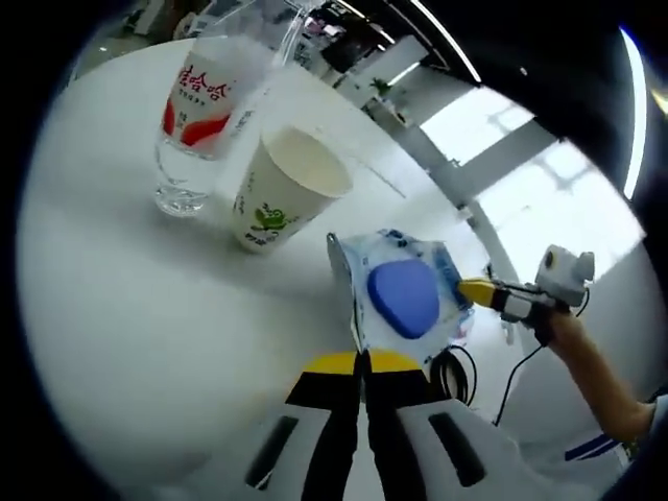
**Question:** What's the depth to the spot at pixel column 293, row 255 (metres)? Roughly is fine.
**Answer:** 0.19 metres.

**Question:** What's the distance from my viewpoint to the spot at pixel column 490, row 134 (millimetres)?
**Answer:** 2565 millimetres.

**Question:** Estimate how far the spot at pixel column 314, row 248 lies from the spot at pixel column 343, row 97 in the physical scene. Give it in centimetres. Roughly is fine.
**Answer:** 89 centimetres.

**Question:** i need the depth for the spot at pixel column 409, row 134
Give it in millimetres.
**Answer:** 2114 millimetres.

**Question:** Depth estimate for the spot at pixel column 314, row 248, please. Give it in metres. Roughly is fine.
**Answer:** 0.22 metres.

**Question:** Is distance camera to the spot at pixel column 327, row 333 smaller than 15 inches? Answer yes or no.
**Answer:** Yes.

